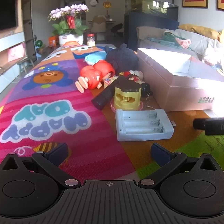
Query: Estimate the camera's range to the pale blue battery charger near (143, 124). Give it in m.
Result: 0.17 metres
Query: Given the point at (152, 13) and the dark plush near (122, 58), return the one farther from the camera.
Result: the point at (152, 13)
Query: How far off is the red doll near (95, 76) from whoever took this picture, in m?
Result: 0.24 metres
Query: Where along the depth axis is the black cylinder near (107, 95), counting from the camera, in m?
Result: 0.21 metres
Query: Estimate depth: the point at (147, 159). Give it in m.
Result: 0.14 metres
Query: Any idea how far the point at (32, 43) is from the black cylinder near (107, 95), in m?
Result: 2.90 metres
Query: Of the two, the point at (32, 43) and the point at (208, 75), which one is farther back?
Result: the point at (32, 43)
Query: Quick one: depth of the point at (21, 58), in m?
Result: 1.72 metres
